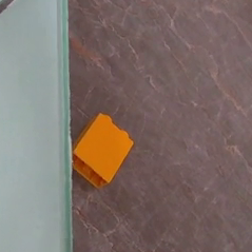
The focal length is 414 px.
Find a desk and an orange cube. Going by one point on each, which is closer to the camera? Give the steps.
Desk: at (206, 199), depth ≈ 32.2 cm
Orange cube: at (102, 151), depth ≈ 27.0 cm
Compare the depths: 27.0 < 32.2
Closer to the camera: orange cube
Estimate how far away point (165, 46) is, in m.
0.344
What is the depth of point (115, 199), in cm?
28.4
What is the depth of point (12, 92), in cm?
13.4
